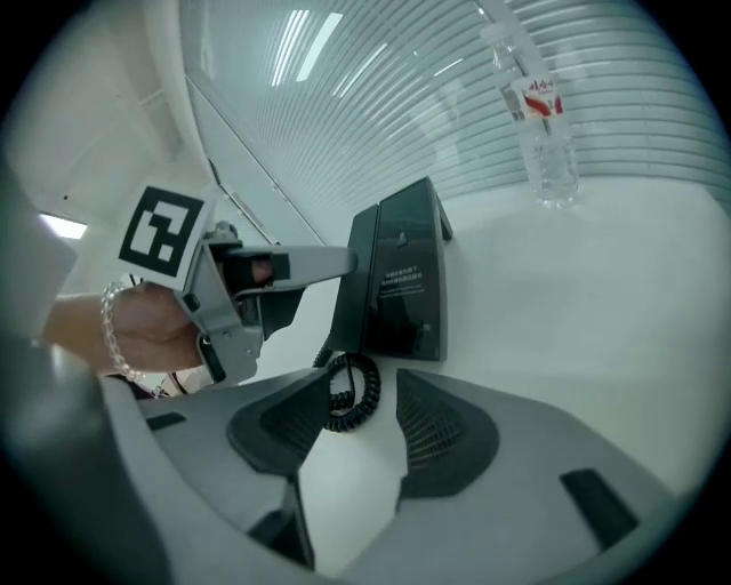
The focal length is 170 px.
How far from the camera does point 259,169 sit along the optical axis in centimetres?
80.5

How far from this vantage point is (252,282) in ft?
0.383

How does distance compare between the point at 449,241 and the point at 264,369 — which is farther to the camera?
the point at 264,369

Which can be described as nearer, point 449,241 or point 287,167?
point 449,241

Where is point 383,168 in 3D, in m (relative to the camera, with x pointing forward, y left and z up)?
(0.433, -0.048, 0.343)

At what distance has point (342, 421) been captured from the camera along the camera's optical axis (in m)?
0.125

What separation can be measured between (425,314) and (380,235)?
107 millimetres

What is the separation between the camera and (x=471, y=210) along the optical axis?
258 millimetres

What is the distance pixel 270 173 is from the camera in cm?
78.9

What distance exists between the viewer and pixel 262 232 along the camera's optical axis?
7.760 ft

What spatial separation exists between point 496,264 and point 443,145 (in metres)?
0.313

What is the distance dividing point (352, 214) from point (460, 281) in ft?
1.979

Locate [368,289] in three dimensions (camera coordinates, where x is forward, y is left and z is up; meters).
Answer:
(0.174, -0.002, -0.001)

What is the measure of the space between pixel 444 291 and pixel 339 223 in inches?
29.31

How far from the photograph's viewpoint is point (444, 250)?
0.230 meters

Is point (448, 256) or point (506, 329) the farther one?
point (448, 256)

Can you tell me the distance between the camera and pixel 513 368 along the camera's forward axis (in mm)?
95
